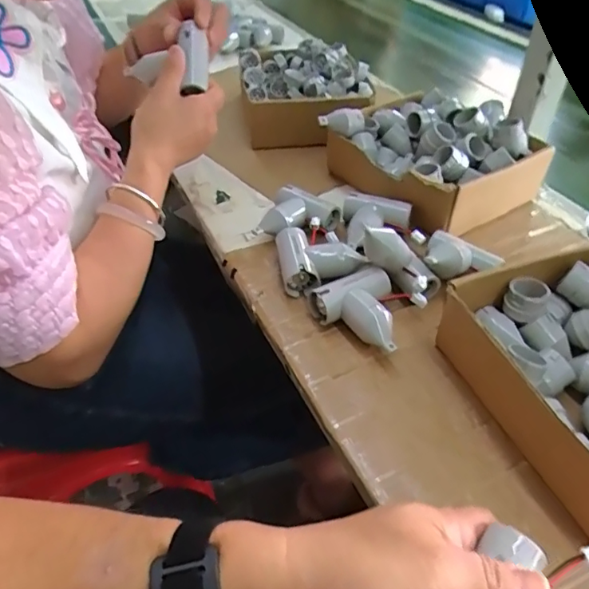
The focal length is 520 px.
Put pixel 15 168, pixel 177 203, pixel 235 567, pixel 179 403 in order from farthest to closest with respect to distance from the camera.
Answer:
1. pixel 177 203
2. pixel 179 403
3. pixel 15 168
4. pixel 235 567

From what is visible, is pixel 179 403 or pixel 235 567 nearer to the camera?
pixel 235 567

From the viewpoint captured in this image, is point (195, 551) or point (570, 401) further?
point (570, 401)

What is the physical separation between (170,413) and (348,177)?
0.380 metres

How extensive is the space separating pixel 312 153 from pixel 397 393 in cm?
43.5

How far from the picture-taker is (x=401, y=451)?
39.3 cm

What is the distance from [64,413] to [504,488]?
0.483 meters

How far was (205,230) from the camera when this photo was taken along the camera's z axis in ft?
2.003

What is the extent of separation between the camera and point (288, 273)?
0.505m

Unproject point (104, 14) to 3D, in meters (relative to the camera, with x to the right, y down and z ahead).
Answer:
(-0.469, -0.692, 1.289)

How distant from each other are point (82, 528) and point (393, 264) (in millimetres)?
340

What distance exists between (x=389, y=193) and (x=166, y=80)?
0.271 m

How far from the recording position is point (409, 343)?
0.471m

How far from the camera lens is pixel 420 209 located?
1.898ft

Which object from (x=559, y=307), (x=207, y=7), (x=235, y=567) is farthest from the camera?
(x=207, y=7)

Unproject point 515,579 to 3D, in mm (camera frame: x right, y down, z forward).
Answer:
(107, 138, 252)

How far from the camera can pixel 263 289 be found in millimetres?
519

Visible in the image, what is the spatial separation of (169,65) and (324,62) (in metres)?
0.374

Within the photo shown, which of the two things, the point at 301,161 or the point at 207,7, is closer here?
the point at 207,7

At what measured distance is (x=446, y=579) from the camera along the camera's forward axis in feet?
0.786

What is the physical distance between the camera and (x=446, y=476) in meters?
0.382

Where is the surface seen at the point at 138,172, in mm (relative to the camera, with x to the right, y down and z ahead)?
(-158, -123, 527)

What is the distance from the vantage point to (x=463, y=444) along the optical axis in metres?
0.401
